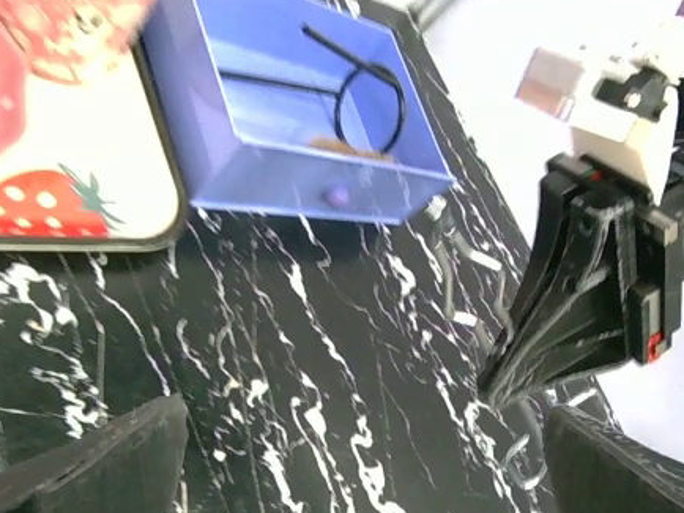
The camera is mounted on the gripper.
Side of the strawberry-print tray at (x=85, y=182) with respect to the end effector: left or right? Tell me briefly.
Should be left.

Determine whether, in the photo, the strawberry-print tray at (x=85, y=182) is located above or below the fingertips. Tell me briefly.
The strawberry-print tray at (x=85, y=182) appears above the fingertips in the photo.

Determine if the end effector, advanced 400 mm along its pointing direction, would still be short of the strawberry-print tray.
nope

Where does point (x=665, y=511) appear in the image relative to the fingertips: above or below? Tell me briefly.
Point (x=665, y=511) appears below the fingertips in the image.

